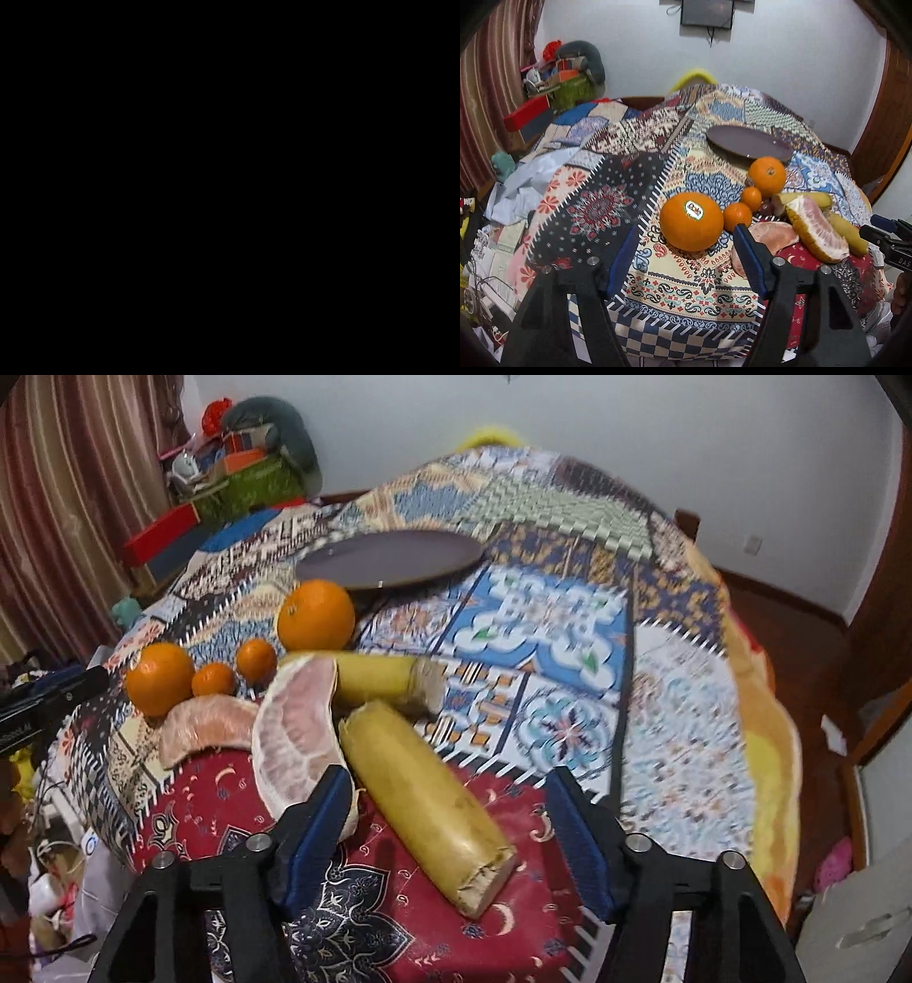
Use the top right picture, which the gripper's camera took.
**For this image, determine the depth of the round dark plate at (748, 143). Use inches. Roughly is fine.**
14 in.

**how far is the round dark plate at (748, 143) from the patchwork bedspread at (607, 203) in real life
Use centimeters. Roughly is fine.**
Roughly 30 cm.

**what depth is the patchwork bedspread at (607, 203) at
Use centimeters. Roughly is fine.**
It's about 22 cm away.

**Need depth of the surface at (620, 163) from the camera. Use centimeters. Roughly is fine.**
I'd estimate 29 cm.

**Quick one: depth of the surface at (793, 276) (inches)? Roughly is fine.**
Looks like 2 in.

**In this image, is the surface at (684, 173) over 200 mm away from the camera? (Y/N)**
Y

